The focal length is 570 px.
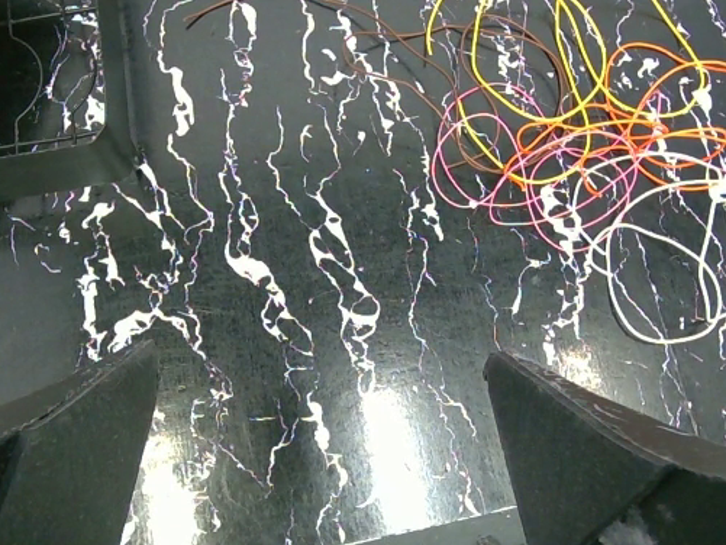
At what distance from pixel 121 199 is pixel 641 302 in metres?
0.354

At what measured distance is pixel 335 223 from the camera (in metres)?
0.375

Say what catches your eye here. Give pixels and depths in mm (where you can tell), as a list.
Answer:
- central tangled cables (580,110)
- glossy black table (374,438): 342 mm

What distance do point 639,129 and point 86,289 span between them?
1.324 feet

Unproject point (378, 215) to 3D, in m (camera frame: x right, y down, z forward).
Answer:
(0.010, -0.038, 0.382)

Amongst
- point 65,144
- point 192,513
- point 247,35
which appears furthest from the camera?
point 247,35

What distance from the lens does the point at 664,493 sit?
0.077 m

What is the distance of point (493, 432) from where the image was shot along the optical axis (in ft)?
1.161

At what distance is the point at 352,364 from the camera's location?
0.352m

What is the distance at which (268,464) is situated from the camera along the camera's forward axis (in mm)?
329

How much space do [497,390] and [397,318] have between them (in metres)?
0.220

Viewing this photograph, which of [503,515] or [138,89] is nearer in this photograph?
[503,515]

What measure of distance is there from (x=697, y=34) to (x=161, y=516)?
52.4 cm

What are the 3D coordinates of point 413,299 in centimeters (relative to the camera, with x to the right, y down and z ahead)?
(3.3, 1.8, 36.9)

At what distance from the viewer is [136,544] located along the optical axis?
1.006 feet

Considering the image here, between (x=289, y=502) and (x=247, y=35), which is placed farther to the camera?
(x=247, y=35)

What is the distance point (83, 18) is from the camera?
1.284 feet

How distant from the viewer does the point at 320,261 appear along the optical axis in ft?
1.204
